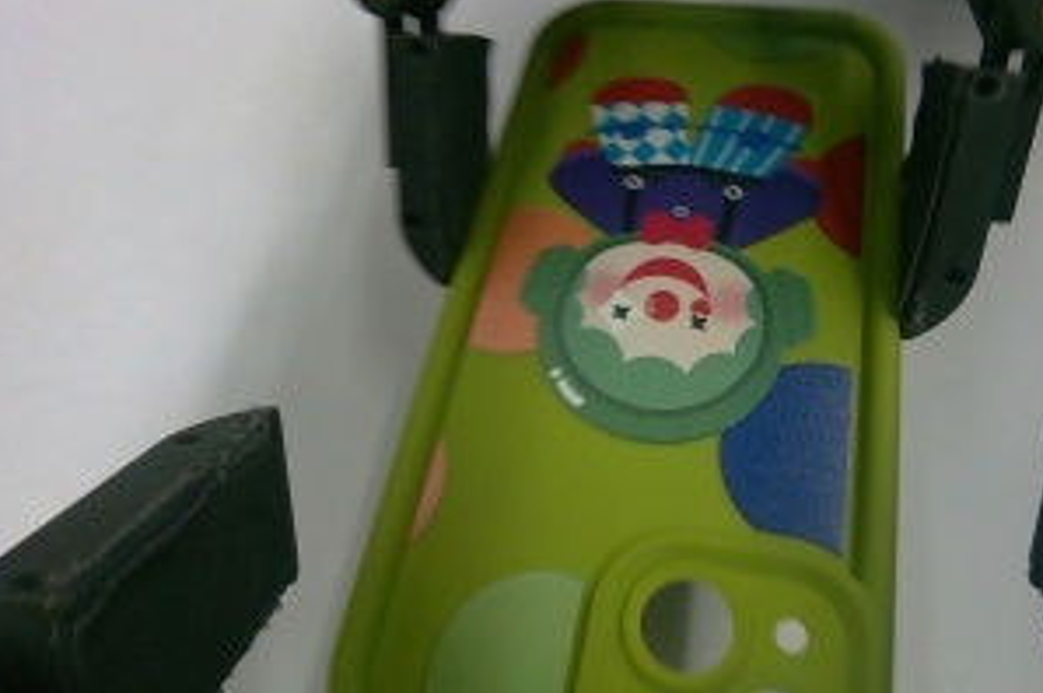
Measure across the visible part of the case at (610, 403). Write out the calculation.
True span: about 7.4 cm
Endpoints: (419, 398), (899, 412)
Span in pixels = sqrt((899 - 419)^2 + (412 - 398)^2) = 480 px
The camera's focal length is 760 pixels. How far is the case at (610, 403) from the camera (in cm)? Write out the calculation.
Distance from the camera = focal length * true span / span in pixels = 760 * 7.4 / 480 = 11.7 cm
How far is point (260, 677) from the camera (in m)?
0.165
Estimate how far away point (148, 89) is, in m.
0.243
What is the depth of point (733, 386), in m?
0.119
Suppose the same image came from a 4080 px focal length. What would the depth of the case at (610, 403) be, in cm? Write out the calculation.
Distance from the camera = focal length * true span / span in pixels = 4080 * 7.4 / 480 = 62.9 cm
